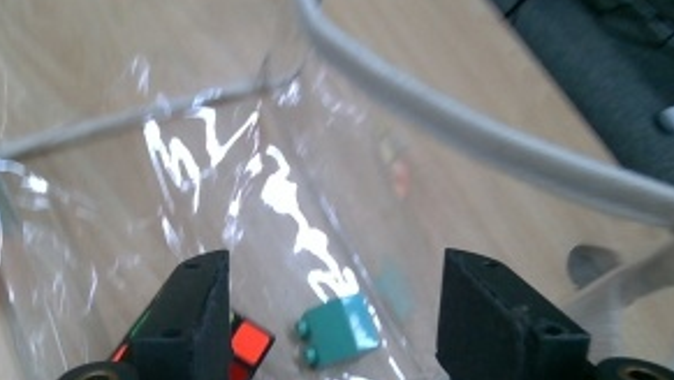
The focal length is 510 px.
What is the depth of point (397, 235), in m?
0.33
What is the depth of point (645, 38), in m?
1.49
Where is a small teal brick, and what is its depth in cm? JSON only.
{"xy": [339, 330], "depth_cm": 27.0}
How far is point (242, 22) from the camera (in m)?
0.37
